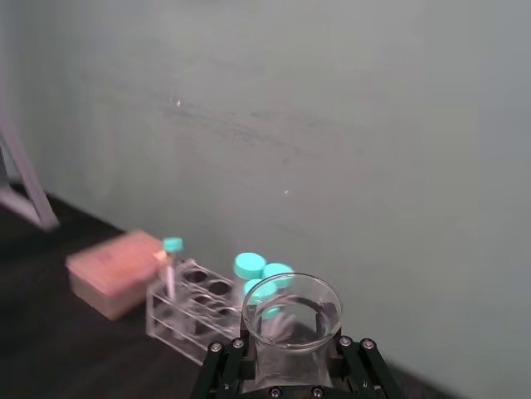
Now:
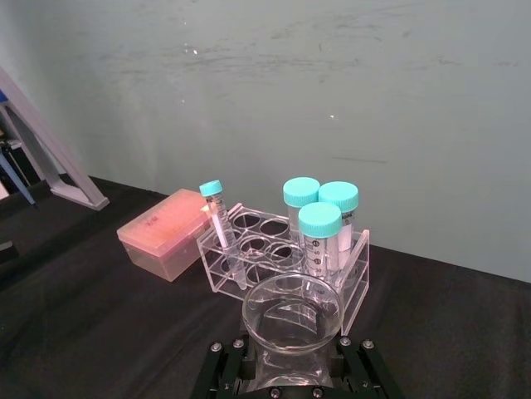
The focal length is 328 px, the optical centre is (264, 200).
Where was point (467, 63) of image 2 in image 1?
[390, 200]
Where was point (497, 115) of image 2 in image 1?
[400, 246]
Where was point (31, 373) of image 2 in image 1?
out of view
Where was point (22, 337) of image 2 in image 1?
out of view
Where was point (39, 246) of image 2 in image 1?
out of view
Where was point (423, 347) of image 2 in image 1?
out of view
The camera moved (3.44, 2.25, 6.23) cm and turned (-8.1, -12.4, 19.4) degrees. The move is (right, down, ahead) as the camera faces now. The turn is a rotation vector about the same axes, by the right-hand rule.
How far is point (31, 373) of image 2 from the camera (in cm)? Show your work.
Same point in image 1: out of view, so can't triangulate
Estimated depth ≈ 32.7 cm
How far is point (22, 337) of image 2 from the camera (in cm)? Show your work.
Same point in image 1: out of view, so can't triangulate
Estimated depth ≈ 36.6 cm
